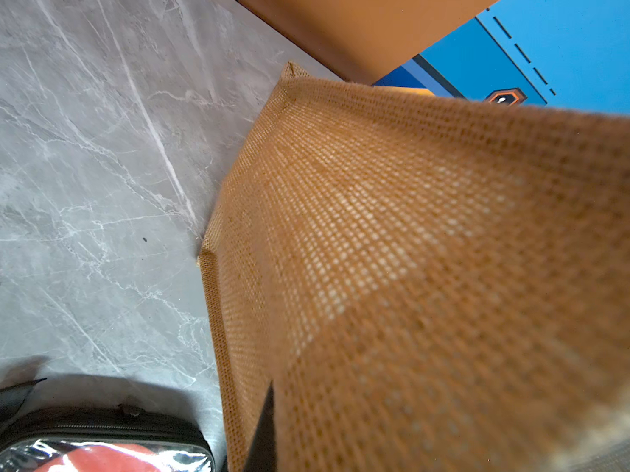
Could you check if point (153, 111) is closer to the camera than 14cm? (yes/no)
no
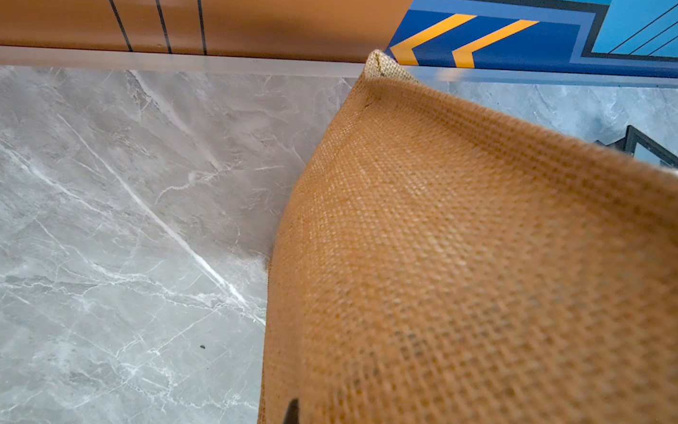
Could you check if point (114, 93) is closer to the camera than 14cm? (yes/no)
no
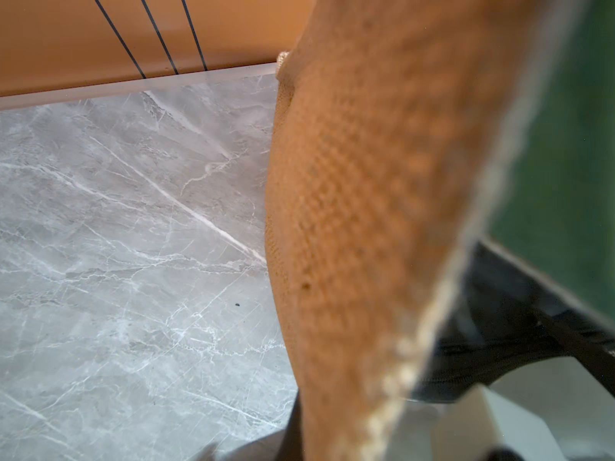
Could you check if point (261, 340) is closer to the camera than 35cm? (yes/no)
yes
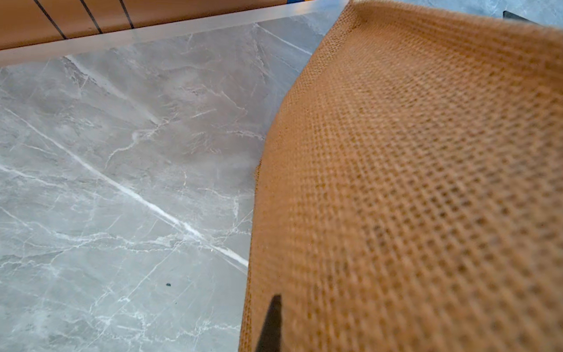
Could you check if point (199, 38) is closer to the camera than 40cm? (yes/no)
yes
